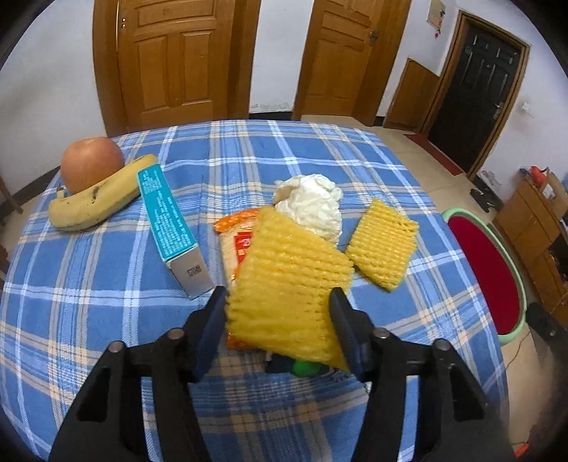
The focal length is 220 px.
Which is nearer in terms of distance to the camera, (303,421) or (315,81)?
(303,421)

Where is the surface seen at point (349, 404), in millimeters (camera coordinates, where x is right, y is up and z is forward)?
(43, -106, 102)

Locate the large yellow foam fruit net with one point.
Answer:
(289, 280)

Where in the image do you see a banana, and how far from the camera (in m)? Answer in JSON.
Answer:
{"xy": [95, 198], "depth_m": 0.137}

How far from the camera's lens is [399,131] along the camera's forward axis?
2091mm

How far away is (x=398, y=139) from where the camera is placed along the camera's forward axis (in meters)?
1.89

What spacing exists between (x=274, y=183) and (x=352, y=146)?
0.519ft

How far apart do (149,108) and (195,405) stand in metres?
1.73

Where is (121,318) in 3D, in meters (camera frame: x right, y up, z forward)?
(-0.111, -0.058, 0.113)

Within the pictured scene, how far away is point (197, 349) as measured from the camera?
0.220 ft

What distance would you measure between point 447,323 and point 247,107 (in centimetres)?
156.9

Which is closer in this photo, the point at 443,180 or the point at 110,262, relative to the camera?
the point at 110,262

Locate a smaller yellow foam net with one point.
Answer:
[383,245]

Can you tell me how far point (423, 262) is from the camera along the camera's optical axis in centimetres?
17.8

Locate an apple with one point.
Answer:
(92, 164)

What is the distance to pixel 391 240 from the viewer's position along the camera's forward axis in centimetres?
16.8

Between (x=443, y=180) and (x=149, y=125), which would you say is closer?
(x=149, y=125)

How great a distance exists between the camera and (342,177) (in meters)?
0.24

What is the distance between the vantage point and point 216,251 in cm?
15.7

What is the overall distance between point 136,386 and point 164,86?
1692 mm

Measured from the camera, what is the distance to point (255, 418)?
0.302 ft

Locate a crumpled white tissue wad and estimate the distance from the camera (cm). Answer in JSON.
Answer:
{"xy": [309, 202], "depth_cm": 13.3}
